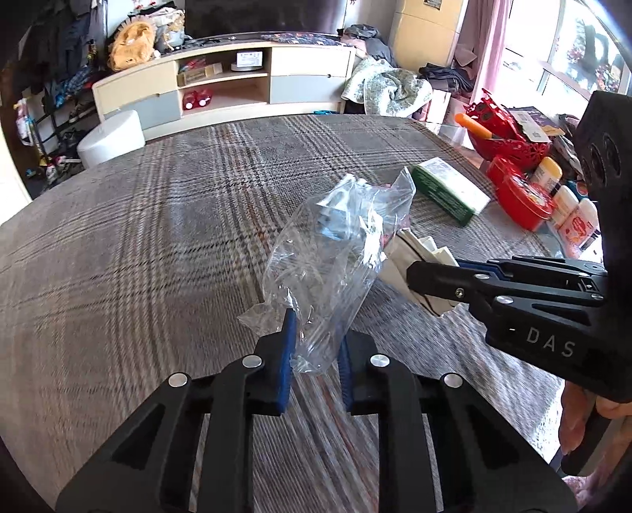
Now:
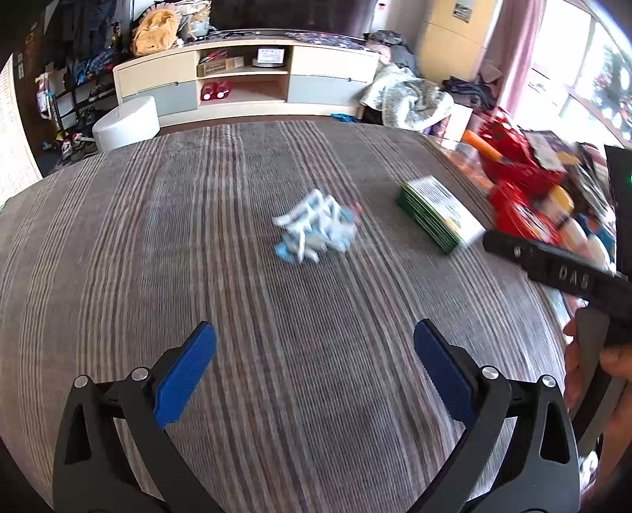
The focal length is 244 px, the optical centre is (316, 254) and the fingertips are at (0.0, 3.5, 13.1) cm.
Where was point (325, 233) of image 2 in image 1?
[361, 212]
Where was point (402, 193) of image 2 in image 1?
[414, 174]
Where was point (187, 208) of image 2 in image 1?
[213, 203]
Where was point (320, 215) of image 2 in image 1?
[355, 196]
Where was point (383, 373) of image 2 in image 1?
[437, 334]
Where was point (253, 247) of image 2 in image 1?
[294, 232]
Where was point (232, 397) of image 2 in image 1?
[305, 385]
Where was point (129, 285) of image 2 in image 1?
[163, 287]
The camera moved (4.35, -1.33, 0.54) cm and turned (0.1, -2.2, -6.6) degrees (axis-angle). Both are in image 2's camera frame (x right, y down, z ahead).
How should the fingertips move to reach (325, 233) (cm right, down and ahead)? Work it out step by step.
Match in image 1: (361, 212)
Lens distortion: small
Without the rotation = (361, 212) rotated by (-0.1, 2.2, 6.6) degrees = (375, 218)
Shift in x = 375 - 325 = 50 px
Pixels from centre = 375 - 316 = 59 px
Depth = (focal length * move right - pixels from centre * move ahead) / shift = (244 * 4.35 - 59 * 0.54) / 50 = (1061.4 - 31.86) / 50 = 1029.54 / 50 = 20.6 cm
Right of the camera = (x - centre x) * depth / focal length = (325 - 316) * 20.6 / 244 = 0.8 cm
Down from the camera = (y - centre y) * depth / focal length = (233 - 254) * 20.6 / 244 = -1.8 cm
From the fingertips = (right, down, depth) - fingertips = (0.8, -1.8, 20.6) - (0.0, 3.5, 13.1) = (0.8, -5.3, 7.5) cm
Between the fingers? no
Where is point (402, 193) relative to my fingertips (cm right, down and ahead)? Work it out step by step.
Match in image 1: (414, 174)
Lens distortion: too large to triangulate
Depth by eye ≈ 25.3 cm
Right of the camera ≈ 9.5 cm
Down from the camera ≈ -6.7 cm
From the fingertips = (right, down, depth) - fingertips = (9.5, -6.7, 25.3) - (0.0, 3.5, 13.1) = (9.5, -10.2, 12.2) cm
Between the fingers? no
